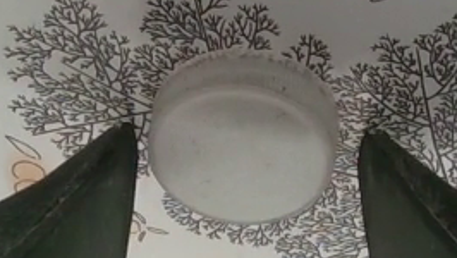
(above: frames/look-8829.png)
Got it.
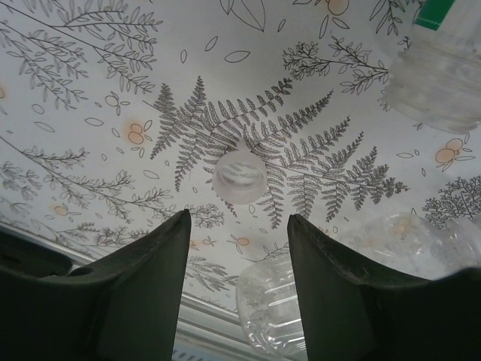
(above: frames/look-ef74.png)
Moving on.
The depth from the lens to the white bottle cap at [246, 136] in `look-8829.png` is 5.4 inches.
